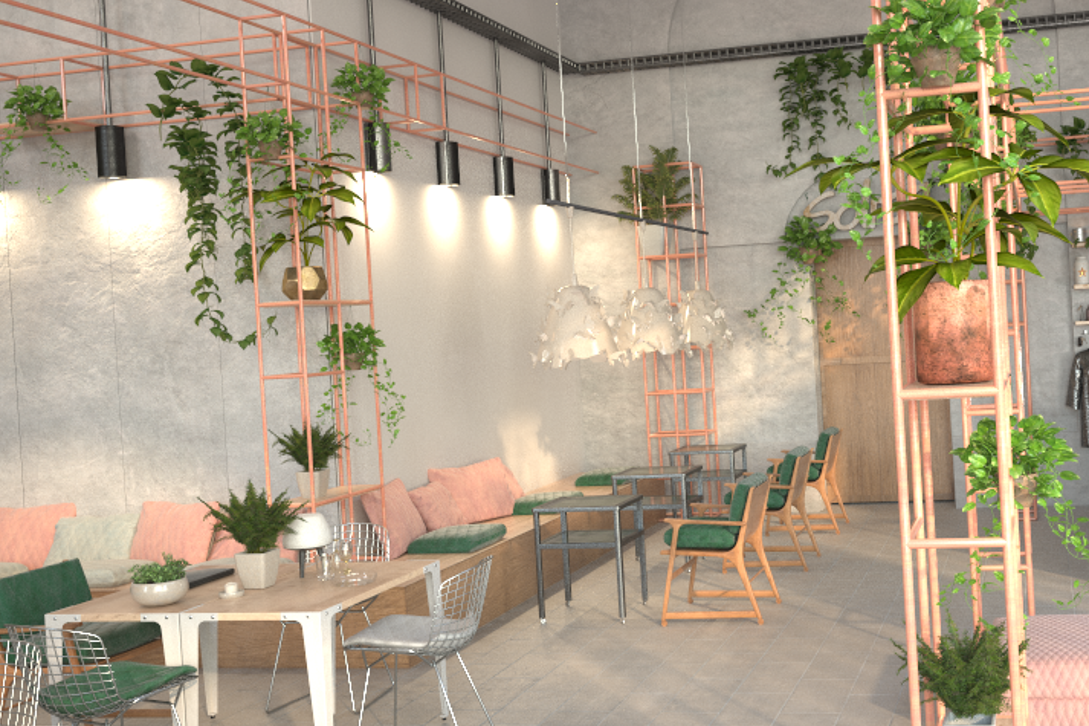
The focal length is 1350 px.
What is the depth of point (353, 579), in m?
6.482
